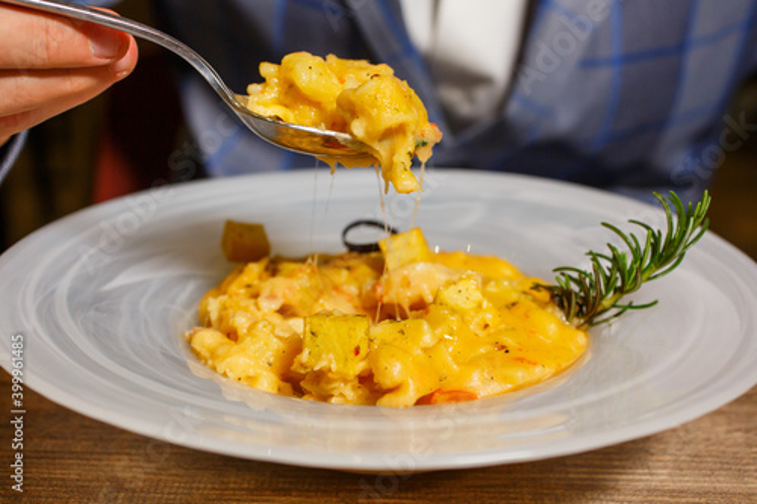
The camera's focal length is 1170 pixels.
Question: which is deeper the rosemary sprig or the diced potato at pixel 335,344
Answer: rosemary sprig

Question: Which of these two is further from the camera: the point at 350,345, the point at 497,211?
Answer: point at 497,211

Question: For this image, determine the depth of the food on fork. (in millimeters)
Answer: 417

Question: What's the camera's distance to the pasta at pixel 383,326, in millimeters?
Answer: 409

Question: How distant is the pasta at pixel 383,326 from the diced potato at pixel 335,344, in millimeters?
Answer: 24

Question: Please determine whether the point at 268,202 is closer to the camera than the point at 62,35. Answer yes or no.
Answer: no

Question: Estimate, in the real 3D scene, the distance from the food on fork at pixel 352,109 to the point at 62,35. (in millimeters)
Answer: 102

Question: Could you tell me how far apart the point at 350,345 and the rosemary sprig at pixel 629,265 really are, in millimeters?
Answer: 134

